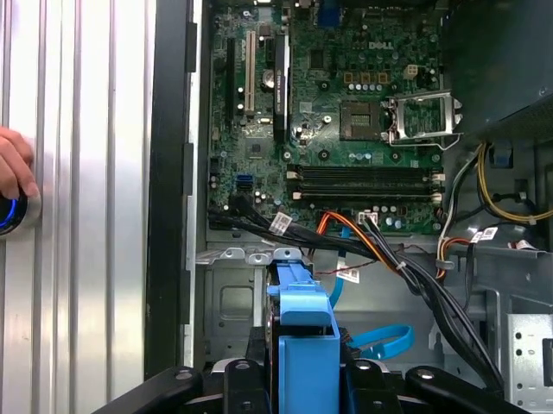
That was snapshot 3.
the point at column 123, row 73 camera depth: 385 millimetres.
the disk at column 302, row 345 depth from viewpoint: 116 millimetres.
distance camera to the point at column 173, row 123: 201 millimetres.
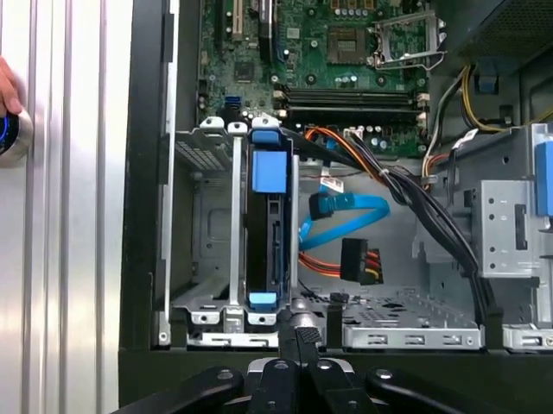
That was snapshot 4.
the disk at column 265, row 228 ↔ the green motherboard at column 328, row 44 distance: 248 millimetres.
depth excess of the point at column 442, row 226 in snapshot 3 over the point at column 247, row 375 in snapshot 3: 248 millimetres.
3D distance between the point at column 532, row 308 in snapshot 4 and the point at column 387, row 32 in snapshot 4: 294 millimetres.
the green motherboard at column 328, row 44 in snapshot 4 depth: 366 millimetres.
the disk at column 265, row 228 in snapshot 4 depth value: 221 millimetres.
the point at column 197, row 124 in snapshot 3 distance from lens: 209 millimetres.
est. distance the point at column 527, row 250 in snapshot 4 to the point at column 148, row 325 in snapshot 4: 234 millimetres.
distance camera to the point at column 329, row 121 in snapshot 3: 358 millimetres.
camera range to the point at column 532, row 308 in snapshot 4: 214 millimetres.
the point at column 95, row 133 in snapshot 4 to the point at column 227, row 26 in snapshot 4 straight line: 188 millimetres.
